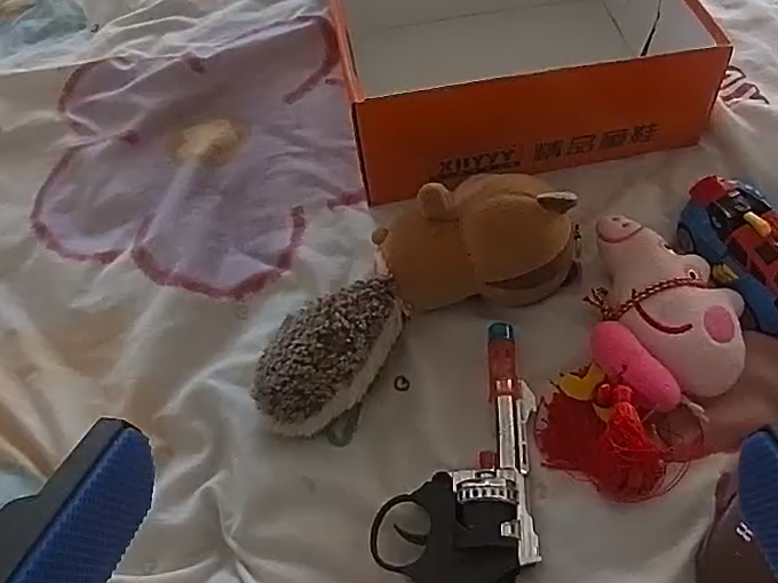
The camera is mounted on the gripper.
Would moving the hedgehog plush at (x=326, y=365) a bit to the left, as the camera sees it, bring it sideways closer to the brown plush bear?
No.

In a top-bottom mirrored copy of this photo, which side shows the toy car, left or right?
Right.

Seen from the camera, is the motion right or left when the hand shifts sideways from where the brown plush bear is to where the pink pig plush at (x=664, y=319) is?
Right.

To nest the toy car onto the toy revolver, which horizontal direction must the toy car move as the camera sees it: left or right?
Left.

If a gripper meant to grasp the leftmost of the toy revolver or the hedgehog plush at (x=326, y=365) in the image slipped onto the other one, which did it end up grasping?
The toy revolver.

Because of the pink pig plush at (x=664, y=319), which side of the frame is the safe lane, right or left?
Left.

